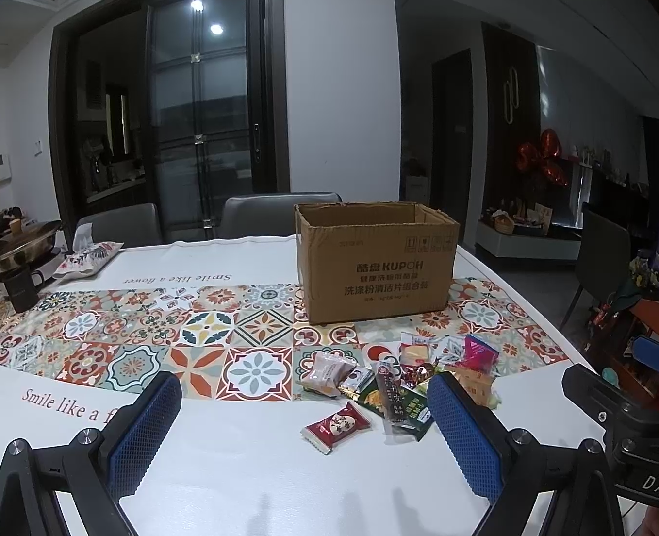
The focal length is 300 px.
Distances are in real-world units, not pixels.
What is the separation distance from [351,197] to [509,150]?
1817mm

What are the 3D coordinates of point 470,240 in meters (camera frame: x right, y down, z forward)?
(1.424, -0.292, 2.769)

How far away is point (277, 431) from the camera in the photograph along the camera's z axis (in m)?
0.269

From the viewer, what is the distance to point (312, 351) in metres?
0.388

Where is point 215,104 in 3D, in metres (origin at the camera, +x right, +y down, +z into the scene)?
(-0.611, -0.925, 1.398)

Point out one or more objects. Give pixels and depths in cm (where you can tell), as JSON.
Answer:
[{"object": "red packet", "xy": [337, 426], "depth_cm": 25.8}, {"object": "tissue pack", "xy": [87, 260], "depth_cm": 58.7}, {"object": "black mug", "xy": [22, 289]}, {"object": "open cardboard box", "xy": [375, 261], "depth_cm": 41.5}, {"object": "pot", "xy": [18, 249]}]

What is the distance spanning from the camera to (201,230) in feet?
5.565

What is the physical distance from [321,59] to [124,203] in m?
2.065

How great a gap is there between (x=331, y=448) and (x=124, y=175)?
3.697 metres

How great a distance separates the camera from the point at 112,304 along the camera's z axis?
48.4cm

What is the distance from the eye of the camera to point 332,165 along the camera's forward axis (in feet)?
4.955

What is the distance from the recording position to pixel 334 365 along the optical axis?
1.073 ft

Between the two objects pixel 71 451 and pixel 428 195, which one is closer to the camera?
pixel 71 451

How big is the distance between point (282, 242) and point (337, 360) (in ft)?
1.669

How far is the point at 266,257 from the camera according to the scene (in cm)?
69.4

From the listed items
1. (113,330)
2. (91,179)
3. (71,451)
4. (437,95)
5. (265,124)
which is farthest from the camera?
(437,95)

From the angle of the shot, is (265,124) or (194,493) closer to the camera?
(194,493)

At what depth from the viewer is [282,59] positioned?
1.248 meters
